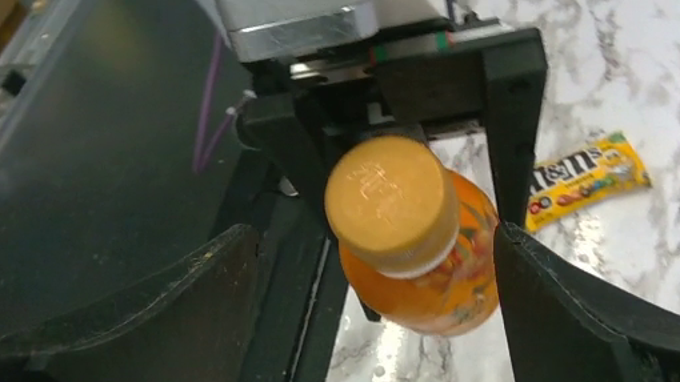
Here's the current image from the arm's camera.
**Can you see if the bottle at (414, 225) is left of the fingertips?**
No.

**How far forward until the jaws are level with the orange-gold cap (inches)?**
0.4 in.

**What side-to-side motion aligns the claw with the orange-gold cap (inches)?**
Right by 0.2 in.

